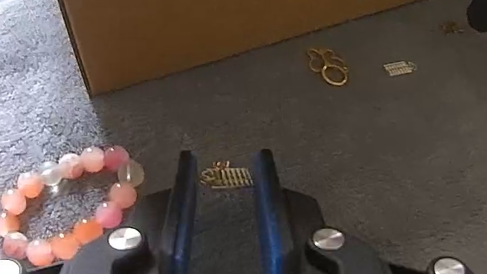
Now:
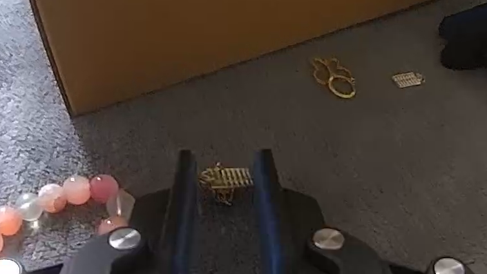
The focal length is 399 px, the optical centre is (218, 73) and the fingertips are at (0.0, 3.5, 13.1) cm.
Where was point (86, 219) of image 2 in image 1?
[99, 184]
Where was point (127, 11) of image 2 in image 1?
[142, 7]
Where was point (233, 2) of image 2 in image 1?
out of view
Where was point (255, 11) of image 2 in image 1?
[257, 6]
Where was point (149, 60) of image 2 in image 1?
[161, 49]
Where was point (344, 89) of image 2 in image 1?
[336, 78]
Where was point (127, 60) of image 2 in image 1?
[142, 49]
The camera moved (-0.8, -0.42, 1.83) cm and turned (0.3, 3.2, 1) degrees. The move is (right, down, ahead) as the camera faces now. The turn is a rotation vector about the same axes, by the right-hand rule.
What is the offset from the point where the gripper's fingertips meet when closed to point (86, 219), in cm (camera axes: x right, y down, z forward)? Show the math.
In image 1: (99, 184)
Lens distortion: too large to triangulate
Depth ≈ 11.8 cm
Right of the camera ≈ -4.3 cm
Down from the camera ≈ 4.7 cm
Offset = (right, down, depth) - fingertips = (-4.3, 4.7, 11.8) - (0.0, 3.5, 13.1) = (-4.3, 1.2, -1.3) cm
Is that point where the fingertips would close? maybe
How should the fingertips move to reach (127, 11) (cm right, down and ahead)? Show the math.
In image 1: (142, 7)
Lens distortion: too large to triangulate
Depth ≈ 13.2 cm
Right of the camera = (x - centre x) · depth / focal length = (127 - 218) · 13.2 / 399 = -3.0 cm
Down from the camera = (y - centre y) · depth / focal length = (11 - 73) · 13.2 / 399 = -2.1 cm
Offset = (right, down, depth) - fingertips = (-3.0, -2.1, 13.2) - (0.0, 3.5, 13.1) = (-3.0, -5.6, 0.1) cm
Is that point where the fingertips would close? no
